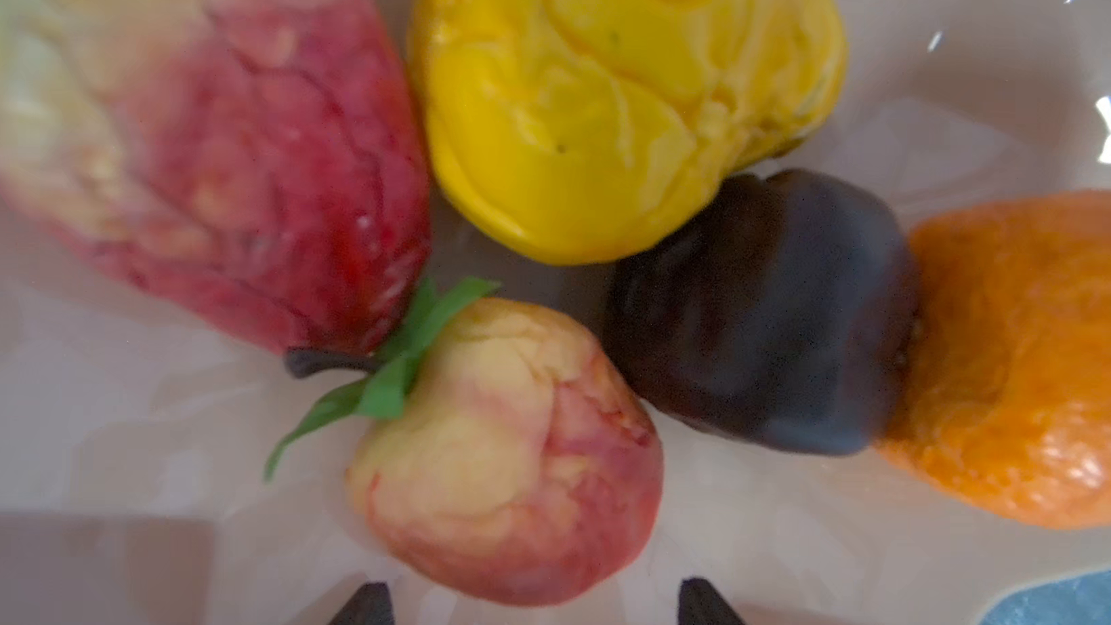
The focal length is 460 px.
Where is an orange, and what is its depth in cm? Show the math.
Pixel: (1029, 422)
Edges: (1022, 200), (1022, 520)
Apparent size = 520 - 200 = 320 px
Real size ≈ 6.5 cm
Distance from the camera = focal length · real size / apparent size = 460 · 6.5 / 320 = 9.3 cm
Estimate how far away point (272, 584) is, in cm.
12.0
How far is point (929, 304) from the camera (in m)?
0.10
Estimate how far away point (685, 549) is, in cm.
15.0
